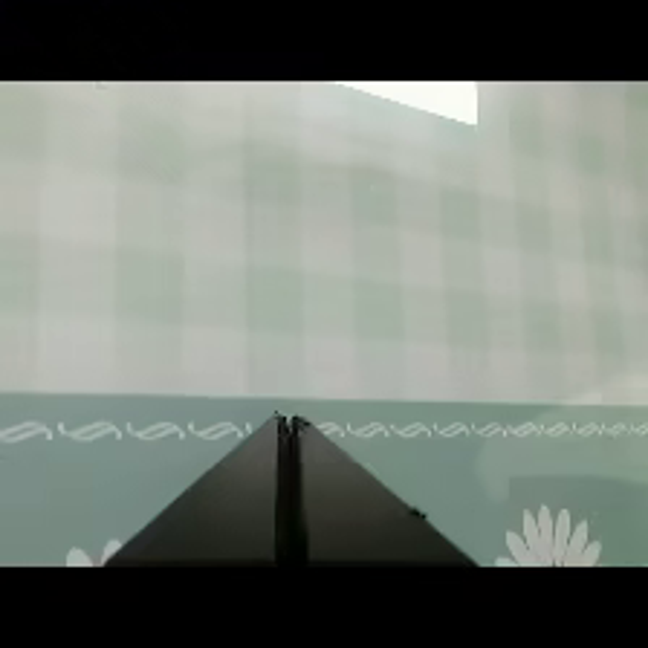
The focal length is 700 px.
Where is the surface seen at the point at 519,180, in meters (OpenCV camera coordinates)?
(0.174, -0.124, 0.555)

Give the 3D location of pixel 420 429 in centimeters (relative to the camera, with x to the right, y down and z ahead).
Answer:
(7.9, 6.3, 46.3)

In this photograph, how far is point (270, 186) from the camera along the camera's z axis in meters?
0.436

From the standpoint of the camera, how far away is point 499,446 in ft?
1.624

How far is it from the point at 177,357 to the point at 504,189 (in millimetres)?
304

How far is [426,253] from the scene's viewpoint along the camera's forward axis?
49.3cm

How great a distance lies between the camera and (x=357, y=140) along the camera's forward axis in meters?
0.478

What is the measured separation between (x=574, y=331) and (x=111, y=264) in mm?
370

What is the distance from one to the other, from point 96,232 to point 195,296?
6.4 cm

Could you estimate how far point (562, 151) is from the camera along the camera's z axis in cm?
58.9

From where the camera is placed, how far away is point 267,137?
17.36 inches

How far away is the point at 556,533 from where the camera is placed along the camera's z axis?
0.507 m

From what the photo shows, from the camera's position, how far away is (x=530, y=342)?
530 millimetres

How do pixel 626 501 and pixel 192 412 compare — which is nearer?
pixel 192 412

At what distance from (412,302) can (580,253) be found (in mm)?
189

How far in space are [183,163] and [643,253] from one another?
43.1 centimetres

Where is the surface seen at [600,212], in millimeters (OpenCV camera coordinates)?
(258, -106, 600)

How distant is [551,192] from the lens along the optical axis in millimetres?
572

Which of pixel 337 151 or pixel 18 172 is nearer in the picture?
pixel 18 172

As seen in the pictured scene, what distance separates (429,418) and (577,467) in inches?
5.72

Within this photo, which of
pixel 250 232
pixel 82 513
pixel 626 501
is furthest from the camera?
pixel 626 501

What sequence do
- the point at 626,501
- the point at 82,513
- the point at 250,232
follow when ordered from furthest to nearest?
the point at 626,501 > the point at 250,232 > the point at 82,513
